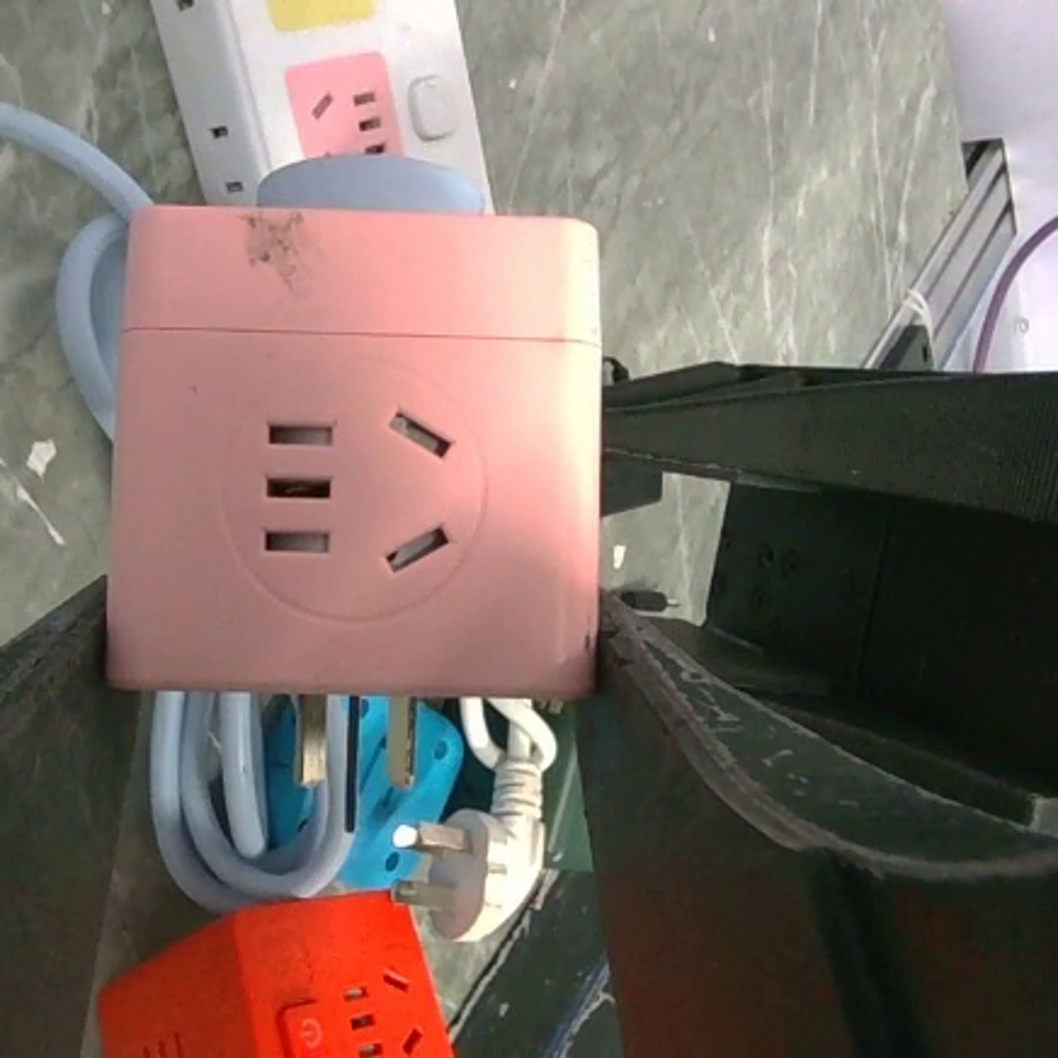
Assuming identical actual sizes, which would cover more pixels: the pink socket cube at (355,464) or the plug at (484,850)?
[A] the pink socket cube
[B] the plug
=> [A]
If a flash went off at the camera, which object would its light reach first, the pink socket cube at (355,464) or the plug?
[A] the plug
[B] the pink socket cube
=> [B]
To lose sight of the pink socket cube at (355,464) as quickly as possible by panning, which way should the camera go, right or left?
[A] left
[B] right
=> [B]
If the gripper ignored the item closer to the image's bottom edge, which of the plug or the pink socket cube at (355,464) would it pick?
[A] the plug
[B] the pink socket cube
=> [B]
